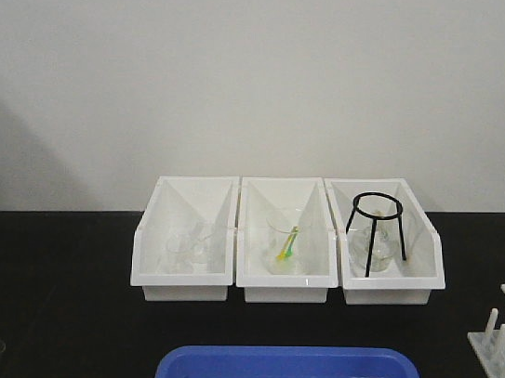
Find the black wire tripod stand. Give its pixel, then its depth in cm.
(400, 203), 84.1 cm
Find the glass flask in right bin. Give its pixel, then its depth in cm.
(382, 257), 81.3 cm
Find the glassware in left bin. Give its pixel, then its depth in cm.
(181, 254), 82.4 cm
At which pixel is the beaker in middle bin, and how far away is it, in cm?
(284, 228), 89.4 cm
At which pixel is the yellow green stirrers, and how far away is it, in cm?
(286, 252), 80.7 cm
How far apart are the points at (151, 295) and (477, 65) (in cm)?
71.0
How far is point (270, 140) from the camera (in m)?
0.91
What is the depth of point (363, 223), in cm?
90.0
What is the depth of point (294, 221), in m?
0.89
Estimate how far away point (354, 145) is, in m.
0.91
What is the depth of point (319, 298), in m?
0.72
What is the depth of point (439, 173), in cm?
94.5
